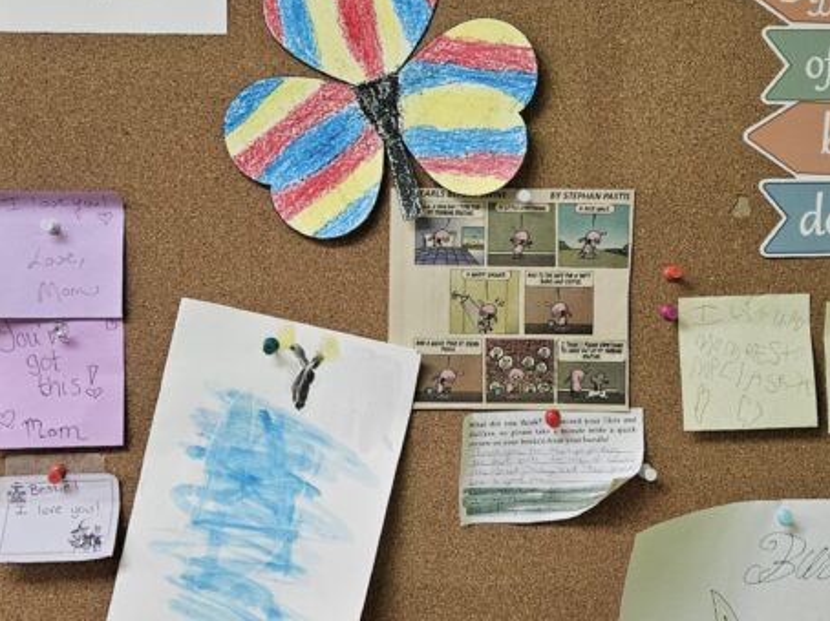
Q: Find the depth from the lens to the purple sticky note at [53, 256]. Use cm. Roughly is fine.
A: Looks like 83 centimeters.
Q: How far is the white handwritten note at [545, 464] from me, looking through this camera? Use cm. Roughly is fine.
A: It's roughly 84 centimeters from the lens.
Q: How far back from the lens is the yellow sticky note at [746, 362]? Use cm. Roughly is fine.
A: That's 84 centimeters.
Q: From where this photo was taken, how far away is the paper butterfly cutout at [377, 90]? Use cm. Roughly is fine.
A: I'd say 83 centimeters.
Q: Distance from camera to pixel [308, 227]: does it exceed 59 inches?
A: No
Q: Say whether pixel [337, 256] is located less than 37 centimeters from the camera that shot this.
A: No
